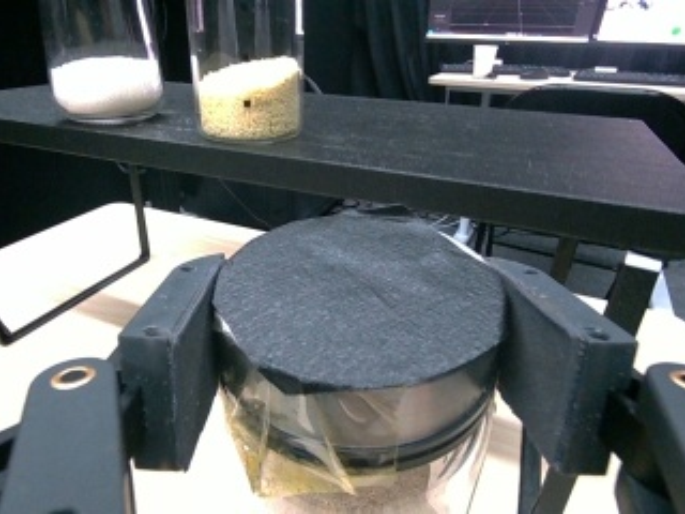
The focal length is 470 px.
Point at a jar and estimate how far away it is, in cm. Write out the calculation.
Location: (97, 31)
Edges: (48, 62), (157, 62)
Size in the image = 157 - 48 = 109 px
Physical size ~ 6.0 cm
Distance from the camera = focal length * physical size / size in the image = 470 * 6.0 / 109 = 25.9 cm
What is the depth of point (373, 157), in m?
0.219
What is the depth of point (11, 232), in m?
1.351
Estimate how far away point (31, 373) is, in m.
0.400
